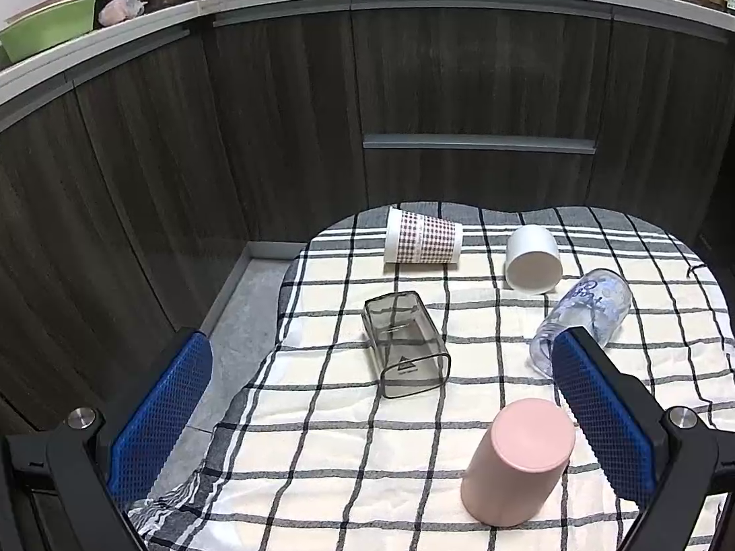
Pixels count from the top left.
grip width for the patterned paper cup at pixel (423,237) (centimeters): 6.2
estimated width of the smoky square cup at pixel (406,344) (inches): 2.6
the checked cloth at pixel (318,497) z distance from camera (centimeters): 28.5
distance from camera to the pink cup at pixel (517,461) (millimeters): 210
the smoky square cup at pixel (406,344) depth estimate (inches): 14.0
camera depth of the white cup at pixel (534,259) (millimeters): 444
